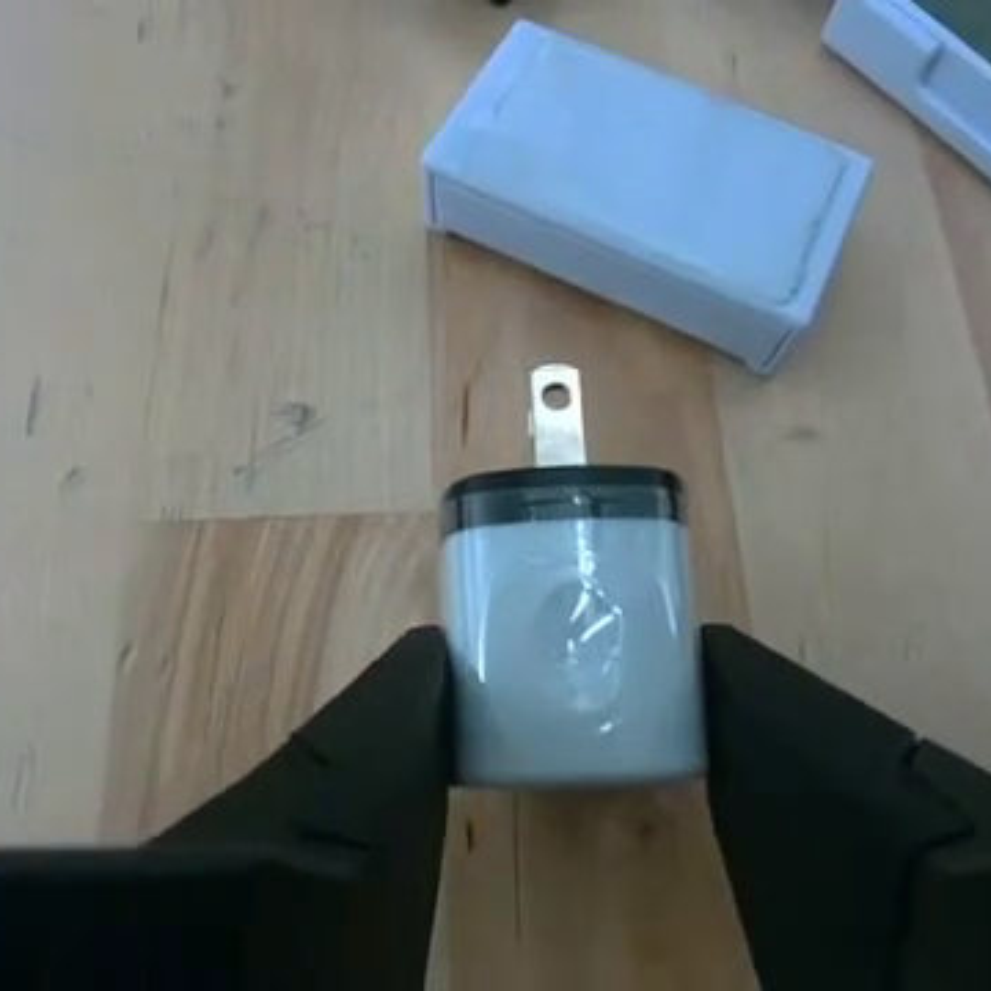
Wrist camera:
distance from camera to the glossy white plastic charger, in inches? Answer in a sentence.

Measured from the camera, the glossy white plastic charger is 3.6 inches away.

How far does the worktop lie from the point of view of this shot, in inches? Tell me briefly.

Measured from the camera, the worktop is 5.0 inches away.

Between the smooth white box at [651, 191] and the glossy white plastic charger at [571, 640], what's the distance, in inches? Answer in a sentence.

Going straight from the smooth white box to the glossy white plastic charger covers 2.9 inches.

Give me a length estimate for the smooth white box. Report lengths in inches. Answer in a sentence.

In real life, the smooth white box is about 2.4 inches long.

